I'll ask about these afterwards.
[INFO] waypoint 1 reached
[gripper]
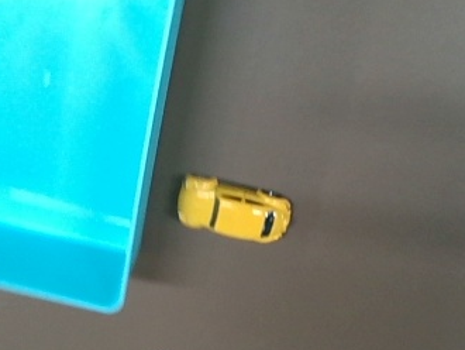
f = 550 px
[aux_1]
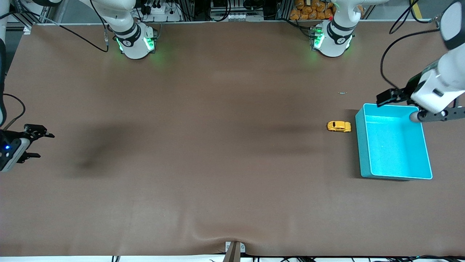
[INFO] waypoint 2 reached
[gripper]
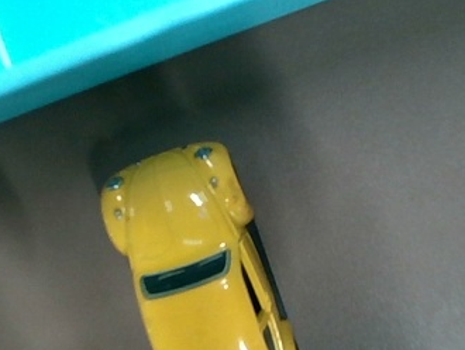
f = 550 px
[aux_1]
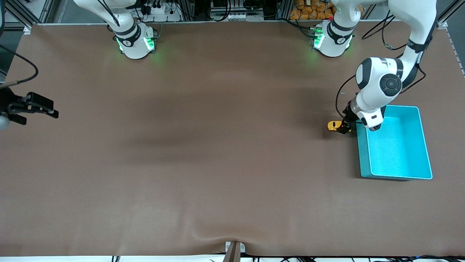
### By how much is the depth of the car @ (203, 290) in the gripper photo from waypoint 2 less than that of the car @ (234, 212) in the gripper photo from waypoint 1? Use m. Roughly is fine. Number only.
0.33

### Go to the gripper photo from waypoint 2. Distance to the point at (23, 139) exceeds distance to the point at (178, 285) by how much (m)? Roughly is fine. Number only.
0.03

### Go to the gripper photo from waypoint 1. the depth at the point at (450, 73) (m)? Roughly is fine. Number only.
0.48

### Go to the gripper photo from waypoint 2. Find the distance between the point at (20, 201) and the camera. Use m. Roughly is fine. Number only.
0.20

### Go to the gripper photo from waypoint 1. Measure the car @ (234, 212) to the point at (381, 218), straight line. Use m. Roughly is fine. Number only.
0.14

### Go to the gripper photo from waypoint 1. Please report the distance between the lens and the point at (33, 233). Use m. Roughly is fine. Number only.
0.54

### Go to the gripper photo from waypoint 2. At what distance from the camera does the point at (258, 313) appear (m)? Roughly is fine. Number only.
0.18

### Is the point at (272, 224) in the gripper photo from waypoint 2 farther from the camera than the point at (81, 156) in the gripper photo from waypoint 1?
No.

